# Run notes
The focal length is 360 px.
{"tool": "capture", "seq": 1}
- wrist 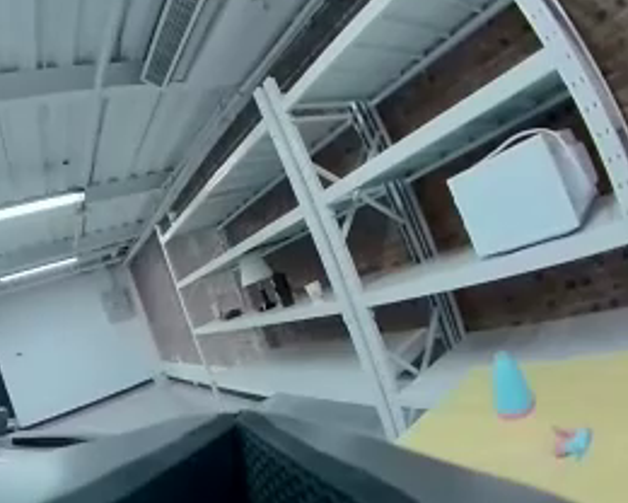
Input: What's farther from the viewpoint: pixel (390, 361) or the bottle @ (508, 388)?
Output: pixel (390, 361)
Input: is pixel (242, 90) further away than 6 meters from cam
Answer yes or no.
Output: no
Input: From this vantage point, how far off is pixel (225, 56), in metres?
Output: around 2.10 meters
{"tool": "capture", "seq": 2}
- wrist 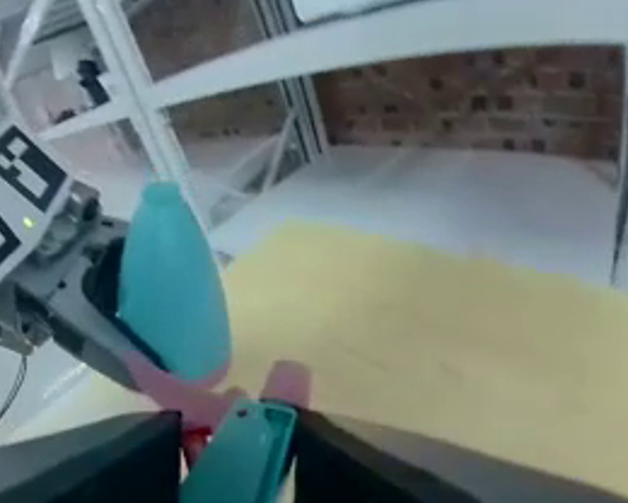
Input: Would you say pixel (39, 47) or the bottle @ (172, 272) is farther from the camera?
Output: pixel (39, 47)
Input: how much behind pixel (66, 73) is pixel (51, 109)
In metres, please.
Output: around 0.43 meters
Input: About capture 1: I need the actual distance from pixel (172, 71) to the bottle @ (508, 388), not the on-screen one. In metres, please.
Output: around 2.29 meters
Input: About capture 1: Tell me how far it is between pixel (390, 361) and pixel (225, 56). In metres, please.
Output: around 1.99 meters
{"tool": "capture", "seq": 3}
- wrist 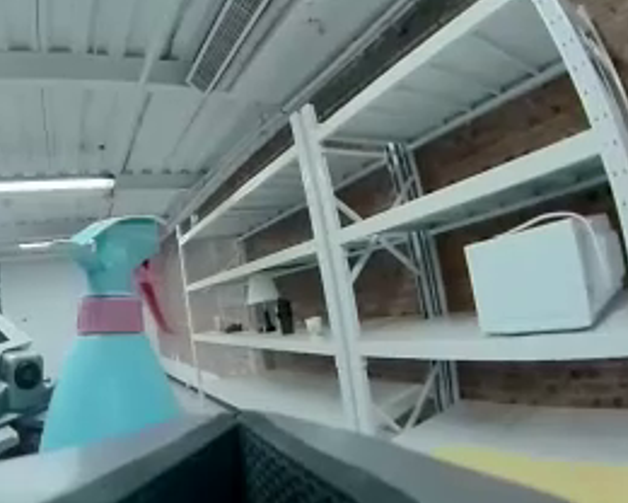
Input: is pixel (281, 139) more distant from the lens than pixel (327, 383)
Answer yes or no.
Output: yes
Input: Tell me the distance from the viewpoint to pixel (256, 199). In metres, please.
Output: around 2.26 meters
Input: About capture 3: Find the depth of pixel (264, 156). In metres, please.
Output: around 3.31 meters
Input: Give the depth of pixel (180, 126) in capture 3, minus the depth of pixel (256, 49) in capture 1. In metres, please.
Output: 1.05 meters
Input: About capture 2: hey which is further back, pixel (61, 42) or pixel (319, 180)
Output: pixel (61, 42)
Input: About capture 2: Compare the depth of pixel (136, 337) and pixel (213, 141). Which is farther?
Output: pixel (213, 141)
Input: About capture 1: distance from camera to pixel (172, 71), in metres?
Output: around 2.00 meters
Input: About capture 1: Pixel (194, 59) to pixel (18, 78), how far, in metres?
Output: around 1.14 meters
